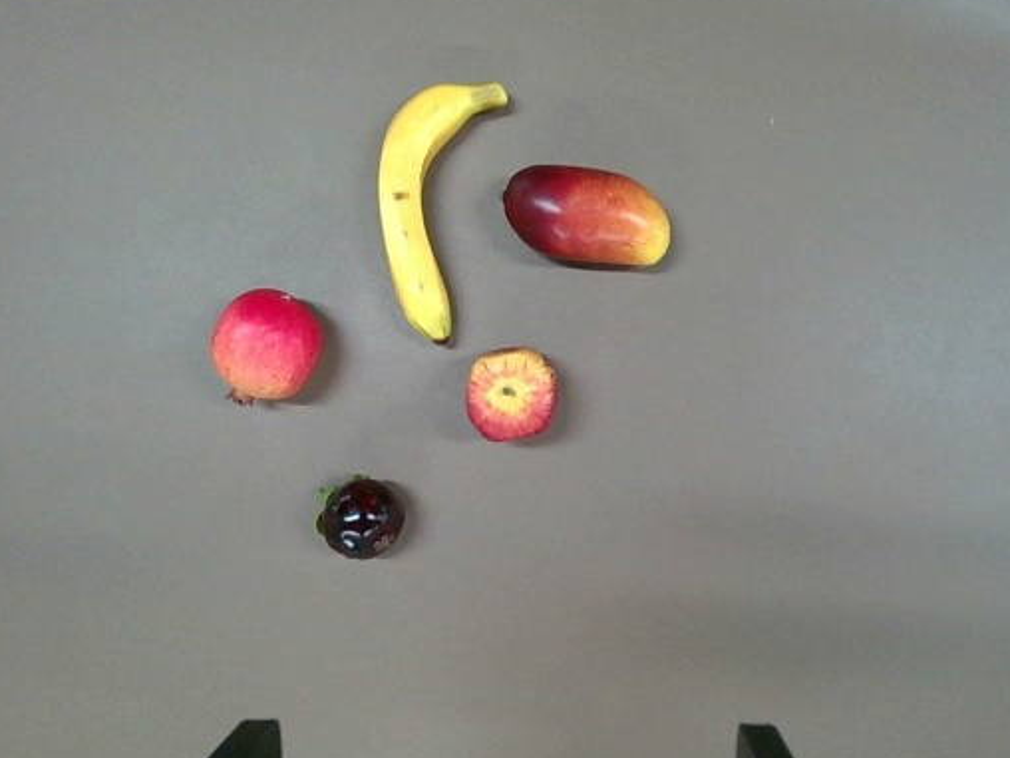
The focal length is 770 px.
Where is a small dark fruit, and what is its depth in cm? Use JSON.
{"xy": [362, 512], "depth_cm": 56.4}
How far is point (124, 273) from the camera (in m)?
0.593
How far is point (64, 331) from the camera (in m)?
0.598
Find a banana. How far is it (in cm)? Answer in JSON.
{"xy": [428, 120], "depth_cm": 54.6}
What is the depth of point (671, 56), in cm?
57.2
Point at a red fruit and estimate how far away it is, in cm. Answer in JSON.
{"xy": [265, 343], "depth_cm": 53.2}
